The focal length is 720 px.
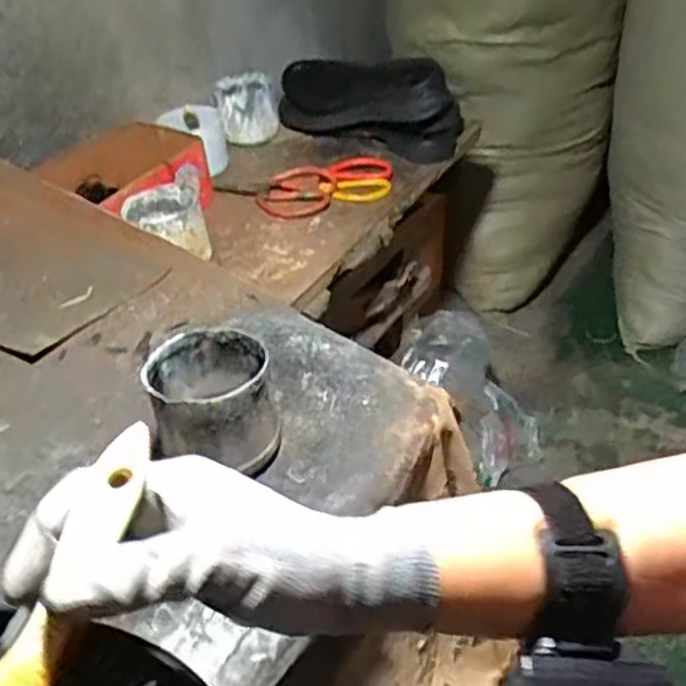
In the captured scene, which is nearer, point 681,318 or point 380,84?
point 380,84

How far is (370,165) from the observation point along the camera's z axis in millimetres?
1070

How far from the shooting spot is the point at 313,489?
538 mm

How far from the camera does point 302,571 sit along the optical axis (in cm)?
28.1

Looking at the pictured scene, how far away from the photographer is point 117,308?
75.6 centimetres

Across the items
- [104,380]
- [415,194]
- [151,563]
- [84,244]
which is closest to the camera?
[151,563]

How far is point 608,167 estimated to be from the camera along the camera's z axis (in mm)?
1572

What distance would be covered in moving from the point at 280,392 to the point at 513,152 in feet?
3.35

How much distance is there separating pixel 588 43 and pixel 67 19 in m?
0.93

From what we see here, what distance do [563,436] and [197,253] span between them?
754 mm

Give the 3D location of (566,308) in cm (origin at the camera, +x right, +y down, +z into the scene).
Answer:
(51.2, -7.9, 164.2)

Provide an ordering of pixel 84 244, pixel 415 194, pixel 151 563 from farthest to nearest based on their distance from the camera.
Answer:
pixel 415 194 → pixel 84 244 → pixel 151 563

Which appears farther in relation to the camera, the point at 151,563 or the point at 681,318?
the point at 681,318

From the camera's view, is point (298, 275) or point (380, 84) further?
point (380, 84)

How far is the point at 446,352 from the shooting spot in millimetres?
1208

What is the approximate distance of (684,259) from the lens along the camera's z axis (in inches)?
56.53

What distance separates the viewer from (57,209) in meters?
0.79

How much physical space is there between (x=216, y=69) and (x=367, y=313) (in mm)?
505

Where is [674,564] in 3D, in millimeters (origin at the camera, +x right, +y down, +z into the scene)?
(145, 97, 311)

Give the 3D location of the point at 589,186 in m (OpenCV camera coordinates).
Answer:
(0.547, -0.347, 1.587)

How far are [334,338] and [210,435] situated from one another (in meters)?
0.21

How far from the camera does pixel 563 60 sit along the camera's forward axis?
55.28 inches

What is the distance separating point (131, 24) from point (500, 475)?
91.0 centimetres
